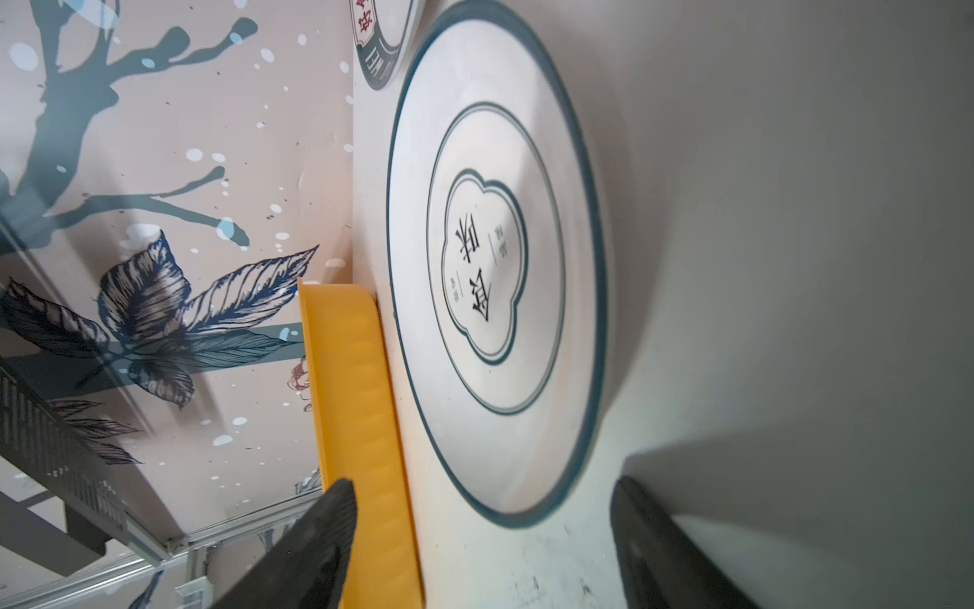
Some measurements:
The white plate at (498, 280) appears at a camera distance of 14.1 cm.
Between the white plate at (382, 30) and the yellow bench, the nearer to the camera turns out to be the white plate.
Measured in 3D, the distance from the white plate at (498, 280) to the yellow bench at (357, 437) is 24.3 cm.
